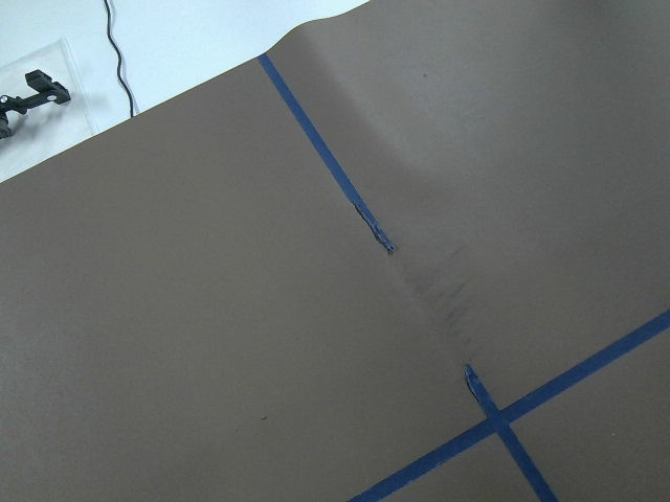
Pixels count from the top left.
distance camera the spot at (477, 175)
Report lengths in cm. Approx. 40.9 cm.
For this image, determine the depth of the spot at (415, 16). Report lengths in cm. Approx. 48.8 cm.
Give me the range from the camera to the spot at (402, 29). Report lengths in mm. Approx. 483 mm.
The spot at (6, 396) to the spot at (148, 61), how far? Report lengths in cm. Approx. 46.1 cm.
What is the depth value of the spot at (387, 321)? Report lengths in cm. Approx. 37.0 cm.
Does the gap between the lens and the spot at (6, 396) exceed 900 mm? No.
